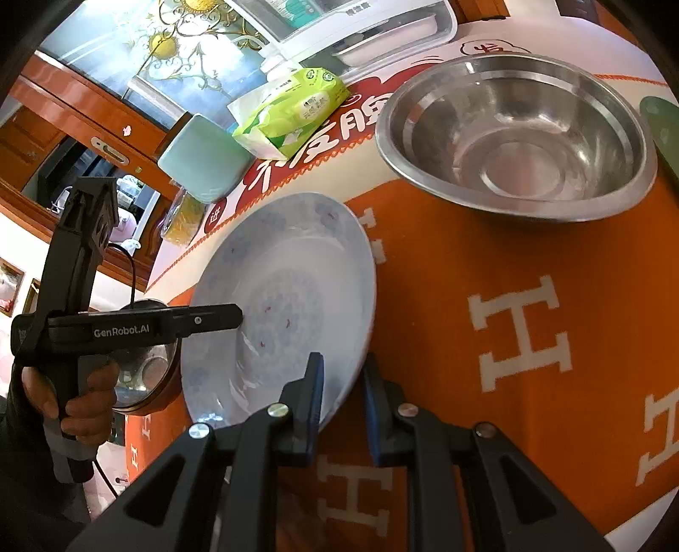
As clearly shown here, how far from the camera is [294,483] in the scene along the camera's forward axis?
122mm

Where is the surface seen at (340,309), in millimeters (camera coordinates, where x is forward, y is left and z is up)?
(141, 0, -9)

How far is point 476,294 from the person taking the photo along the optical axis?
4.35 inches

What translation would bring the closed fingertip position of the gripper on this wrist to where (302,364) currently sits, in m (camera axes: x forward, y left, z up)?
(0.013, 0.023, -0.005)

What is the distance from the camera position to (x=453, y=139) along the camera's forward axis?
0.438 feet

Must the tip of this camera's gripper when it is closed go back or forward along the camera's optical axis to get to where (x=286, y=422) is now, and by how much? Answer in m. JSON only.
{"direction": "back", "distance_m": 0.055}

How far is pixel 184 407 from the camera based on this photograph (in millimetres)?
211

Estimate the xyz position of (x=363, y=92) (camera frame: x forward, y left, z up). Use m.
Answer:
(0.256, -0.029, 0.253)

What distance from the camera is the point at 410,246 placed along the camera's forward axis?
140mm

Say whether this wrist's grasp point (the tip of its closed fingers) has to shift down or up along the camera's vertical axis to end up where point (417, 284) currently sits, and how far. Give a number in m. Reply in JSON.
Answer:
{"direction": "up", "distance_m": 0.041}

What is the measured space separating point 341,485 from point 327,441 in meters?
0.026

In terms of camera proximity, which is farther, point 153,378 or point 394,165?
point 153,378

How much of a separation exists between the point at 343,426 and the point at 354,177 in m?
0.175

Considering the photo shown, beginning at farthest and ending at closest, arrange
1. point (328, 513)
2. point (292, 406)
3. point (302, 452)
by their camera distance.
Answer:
point (328, 513)
point (292, 406)
point (302, 452)

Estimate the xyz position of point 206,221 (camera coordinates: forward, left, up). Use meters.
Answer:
(0.355, 0.210, 0.110)

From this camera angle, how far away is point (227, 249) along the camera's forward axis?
0.204m

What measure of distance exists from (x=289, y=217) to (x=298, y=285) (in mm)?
53

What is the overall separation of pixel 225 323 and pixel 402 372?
0.420ft

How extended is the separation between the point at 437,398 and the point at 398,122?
5.64 inches

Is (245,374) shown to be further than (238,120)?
No

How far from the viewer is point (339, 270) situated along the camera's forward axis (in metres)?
0.149

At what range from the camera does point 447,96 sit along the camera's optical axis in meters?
0.124

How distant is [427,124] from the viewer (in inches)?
5.00

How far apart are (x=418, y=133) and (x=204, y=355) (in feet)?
0.714

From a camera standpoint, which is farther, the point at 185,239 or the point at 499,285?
the point at 185,239

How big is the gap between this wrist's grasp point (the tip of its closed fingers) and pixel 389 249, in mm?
70

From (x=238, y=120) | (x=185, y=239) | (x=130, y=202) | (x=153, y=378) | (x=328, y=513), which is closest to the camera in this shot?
(x=328, y=513)
